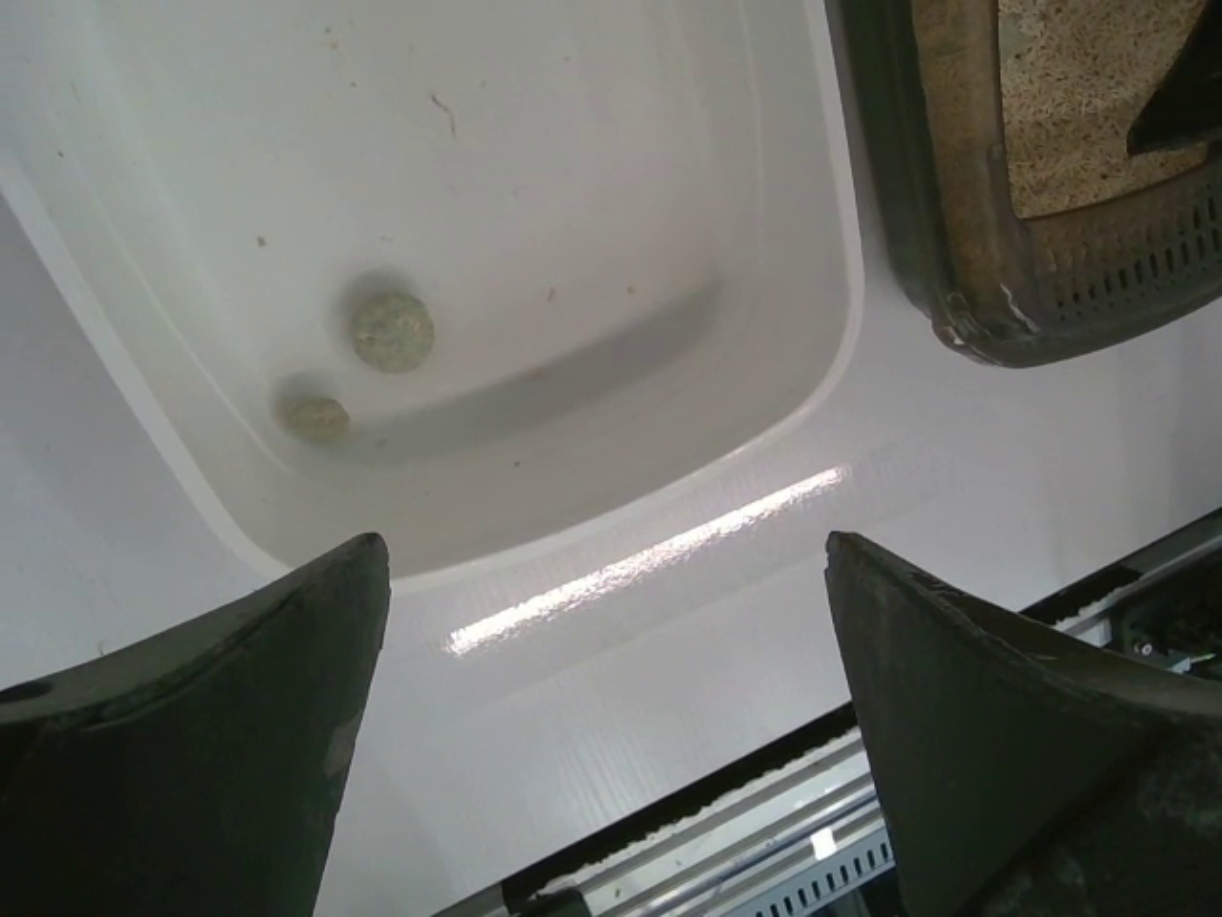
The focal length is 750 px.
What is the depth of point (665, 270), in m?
0.361
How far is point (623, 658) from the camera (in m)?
0.415
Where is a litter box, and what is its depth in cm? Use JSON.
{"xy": [604, 190], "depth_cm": 34.3}
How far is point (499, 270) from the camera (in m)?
0.339
